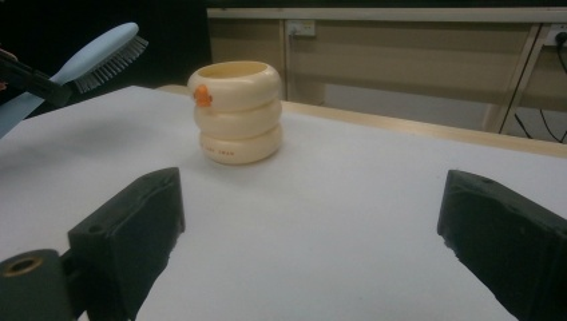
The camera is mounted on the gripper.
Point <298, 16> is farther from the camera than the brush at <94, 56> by one thousand two hundred forty-nine millimetres.
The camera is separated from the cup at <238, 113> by three hundred five millimetres.
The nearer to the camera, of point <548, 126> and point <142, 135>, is point <142, 135>.
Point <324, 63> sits one thousand seven hundred twenty-four millimetres from the camera.
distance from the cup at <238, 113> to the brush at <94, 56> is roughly two hundred seven millimetres
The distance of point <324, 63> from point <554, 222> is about one thousand seven hundred seventy-two millimetres.
